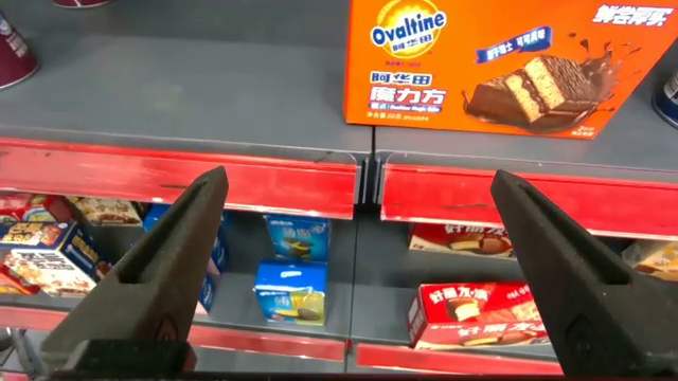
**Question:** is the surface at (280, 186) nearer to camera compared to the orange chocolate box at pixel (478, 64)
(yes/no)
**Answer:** no

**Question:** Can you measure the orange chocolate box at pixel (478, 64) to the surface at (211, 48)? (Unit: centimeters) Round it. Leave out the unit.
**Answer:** 24

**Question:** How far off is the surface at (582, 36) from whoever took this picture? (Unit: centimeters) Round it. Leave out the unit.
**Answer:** 19

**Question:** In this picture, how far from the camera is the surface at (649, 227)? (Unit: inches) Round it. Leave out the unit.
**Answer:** 9

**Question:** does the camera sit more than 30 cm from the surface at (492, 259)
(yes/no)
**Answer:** yes

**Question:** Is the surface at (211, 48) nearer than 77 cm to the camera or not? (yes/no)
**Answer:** yes

